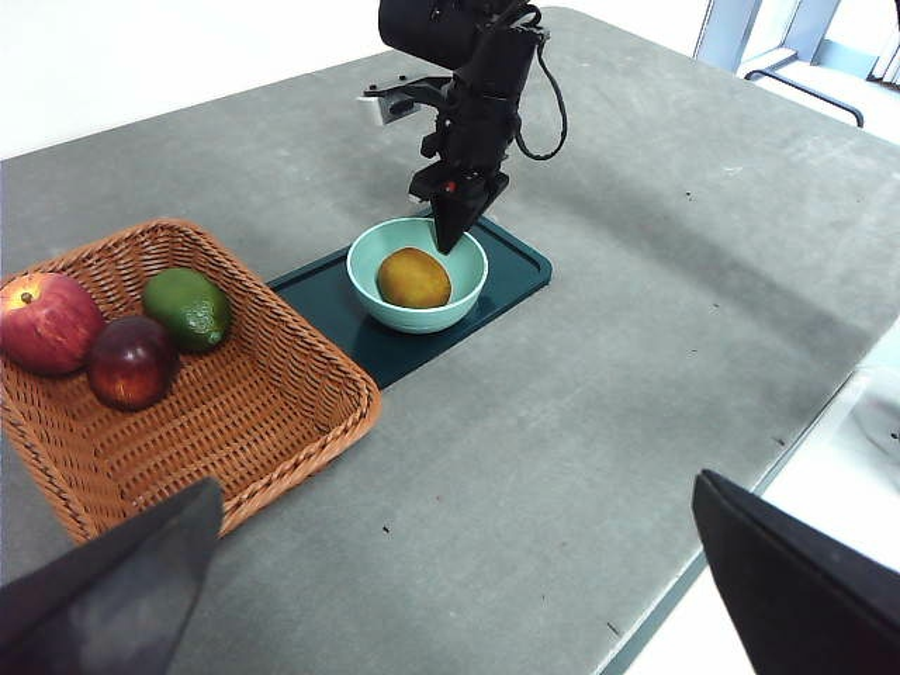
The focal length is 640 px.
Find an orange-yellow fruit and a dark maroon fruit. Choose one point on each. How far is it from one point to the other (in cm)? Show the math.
Orange-yellow fruit: at (415, 279), depth ≈ 54.8 cm
Dark maroon fruit: at (131, 360), depth ≈ 44.4 cm
Gap across the image ≈ 20.0 cm
Depth gap = 54.8 - 44.4 = 10.4 cm
Straight-line distance = √(gap across the image² + depth gap²) = √(20.0² + 10.4²) = 22.5 cm
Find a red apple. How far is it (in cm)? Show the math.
Position in the image: (49, 321)
Opposite edges: (52, 273), (52, 376)
Size in pixels = 376 - 273 = 103 px
Physical size ≈ 7.5 cm
Distance = focal length · physical size / size in pixels = 640 · 7.5 / 103 = 46.6 cm
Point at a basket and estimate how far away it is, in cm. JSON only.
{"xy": [269, 401], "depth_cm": 49.5}
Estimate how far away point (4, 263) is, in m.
0.594
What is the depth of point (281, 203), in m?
0.695
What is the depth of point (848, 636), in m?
0.080
